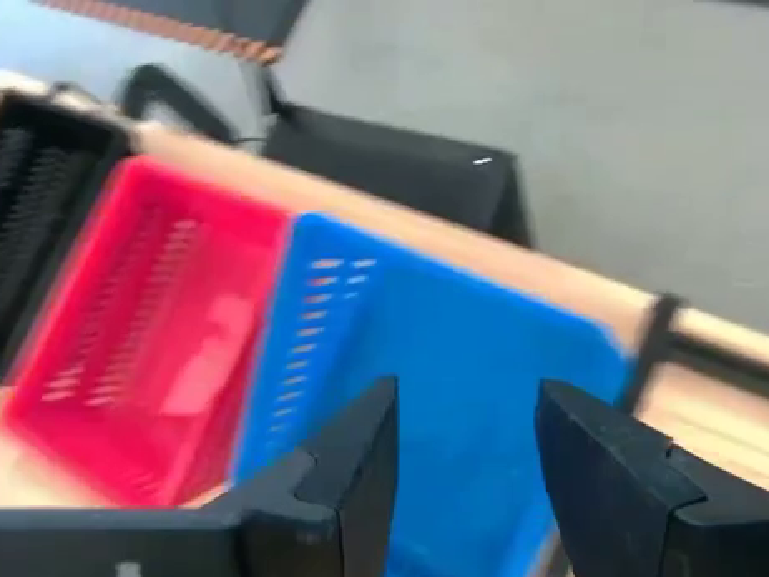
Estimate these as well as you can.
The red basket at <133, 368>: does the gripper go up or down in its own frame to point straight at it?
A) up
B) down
B) down
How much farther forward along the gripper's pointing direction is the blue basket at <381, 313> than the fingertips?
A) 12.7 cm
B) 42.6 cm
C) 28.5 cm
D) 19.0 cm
A) 12.7 cm
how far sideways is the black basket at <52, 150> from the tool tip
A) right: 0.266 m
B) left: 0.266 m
B) left: 0.266 m
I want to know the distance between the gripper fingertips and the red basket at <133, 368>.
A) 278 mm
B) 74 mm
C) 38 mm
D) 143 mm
A) 278 mm
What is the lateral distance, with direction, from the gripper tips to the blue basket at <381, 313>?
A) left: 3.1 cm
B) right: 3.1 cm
A) left: 3.1 cm
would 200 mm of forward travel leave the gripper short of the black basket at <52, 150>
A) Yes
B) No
A) Yes
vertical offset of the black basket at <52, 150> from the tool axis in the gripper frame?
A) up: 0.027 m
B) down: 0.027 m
A) up: 0.027 m
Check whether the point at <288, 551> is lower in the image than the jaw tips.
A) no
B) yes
B) yes
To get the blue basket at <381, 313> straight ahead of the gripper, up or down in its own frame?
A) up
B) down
B) down
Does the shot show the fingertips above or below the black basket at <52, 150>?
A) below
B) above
A) below
